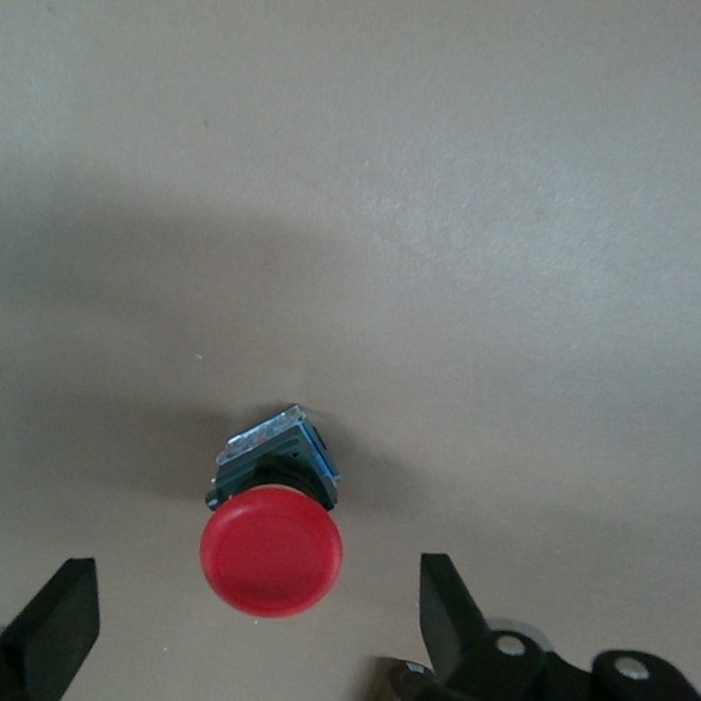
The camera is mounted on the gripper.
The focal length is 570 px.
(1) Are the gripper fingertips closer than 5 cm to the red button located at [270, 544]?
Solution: yes
